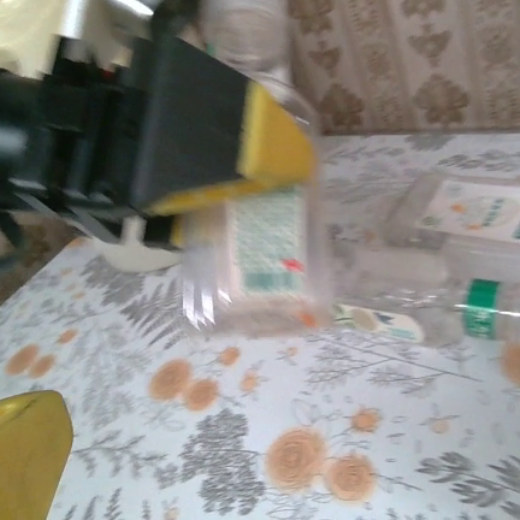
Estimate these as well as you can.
### The distance from the gripper fingertips to the white label at pixel 474,210 is what, in m? A rough figure will do. Just the number.
0.30

### In which lateral direction, left or right, does the printed label at pixel 479,314 sit relative to the gripper?
right

### What's the depth to the printed label at pixel 479,314, in m? A rough figure will do. Just the number.
0.30

